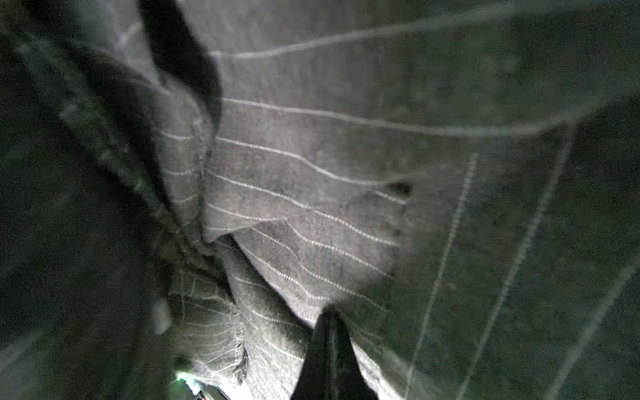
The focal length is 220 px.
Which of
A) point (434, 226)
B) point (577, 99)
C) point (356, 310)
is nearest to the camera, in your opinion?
point (577, 99)

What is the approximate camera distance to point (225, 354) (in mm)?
156

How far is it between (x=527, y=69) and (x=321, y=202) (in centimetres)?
5.3

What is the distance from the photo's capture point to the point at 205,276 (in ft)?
0.41

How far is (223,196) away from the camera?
87 millimetres

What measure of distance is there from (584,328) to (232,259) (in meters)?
0.13

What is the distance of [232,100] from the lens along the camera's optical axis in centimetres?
6.3

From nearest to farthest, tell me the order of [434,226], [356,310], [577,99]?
1. [577,99]
2. [434,226]
3. [356,310]

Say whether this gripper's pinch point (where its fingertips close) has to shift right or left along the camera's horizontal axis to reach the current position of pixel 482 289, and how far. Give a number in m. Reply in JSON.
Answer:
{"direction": "right", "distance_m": 0.040}

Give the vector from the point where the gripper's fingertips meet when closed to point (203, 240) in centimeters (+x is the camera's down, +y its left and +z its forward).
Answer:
(-2.9, 6.3, 2.2)

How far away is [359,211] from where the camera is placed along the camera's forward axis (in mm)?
67

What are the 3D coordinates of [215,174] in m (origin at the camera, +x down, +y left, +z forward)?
(-0.008, 0.041, 0.083)

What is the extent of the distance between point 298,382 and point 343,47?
0.08 m

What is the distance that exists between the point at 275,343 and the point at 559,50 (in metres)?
0.14

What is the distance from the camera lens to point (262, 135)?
6.6cm

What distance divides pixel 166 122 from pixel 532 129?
0.289 feet

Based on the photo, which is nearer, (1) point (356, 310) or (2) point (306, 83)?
(2) point (306, 83)

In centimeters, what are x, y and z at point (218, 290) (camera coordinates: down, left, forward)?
(5.1, 6.3, 13.0)

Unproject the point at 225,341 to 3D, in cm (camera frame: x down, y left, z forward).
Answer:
(9.0, 6.8, 14.9)

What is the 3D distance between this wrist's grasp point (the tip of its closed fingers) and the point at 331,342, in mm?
16

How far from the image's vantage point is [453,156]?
0.161 ft

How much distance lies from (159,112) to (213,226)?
53 millimetres

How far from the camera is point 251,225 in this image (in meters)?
0.10

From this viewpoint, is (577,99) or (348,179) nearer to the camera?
(577,99)

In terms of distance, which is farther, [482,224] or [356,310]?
[356,310]

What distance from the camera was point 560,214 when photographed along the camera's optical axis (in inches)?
1.64

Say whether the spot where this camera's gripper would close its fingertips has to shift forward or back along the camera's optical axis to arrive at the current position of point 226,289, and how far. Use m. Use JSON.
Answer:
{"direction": "forward", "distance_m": 0.041}
